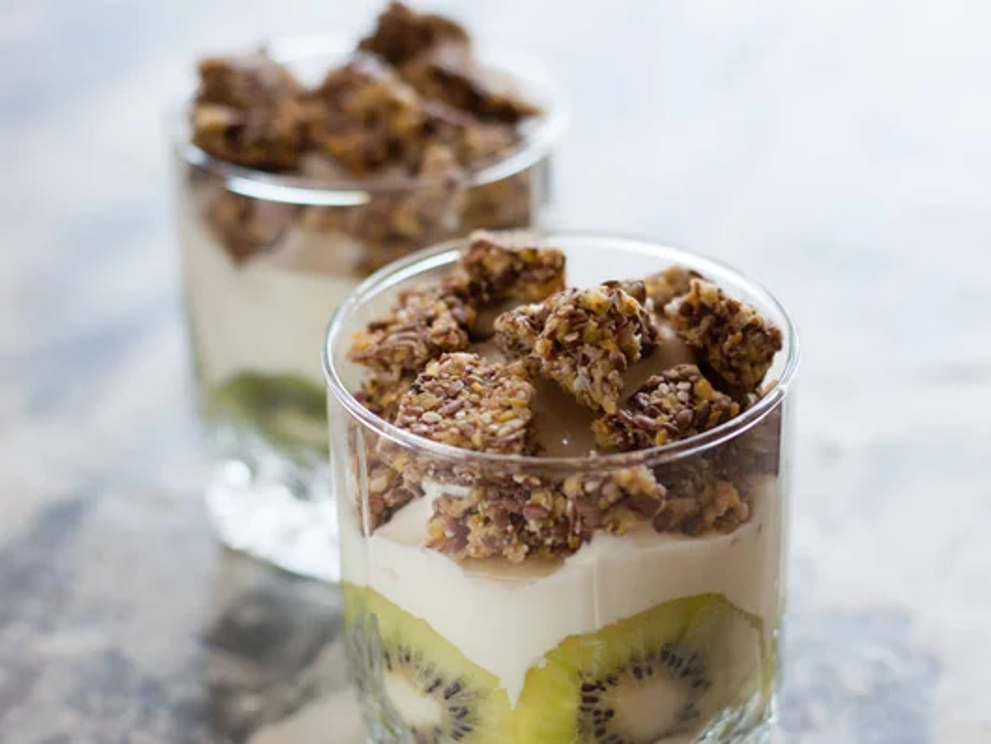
the glass cup at (294, 296) vs the spot at pixel (771, 546) depth delta (metres) ... 0.091
camera depth of the spot at pixel (101, 539) (metres) ... 0.533
distance from camera to the glass rim at (588, 460) (metres) ... 0.387
d(the yogurt layer at (561, 587), the glass cup at (294, 296)) (metres) ... 0.135
lens-to-yogurt layer at (561, 587) distance (metres) ... 0.395
estimated 3D distance, the glass rim at (588, 460) to the spot at pixel (101, 539) (metres) ... 0.180
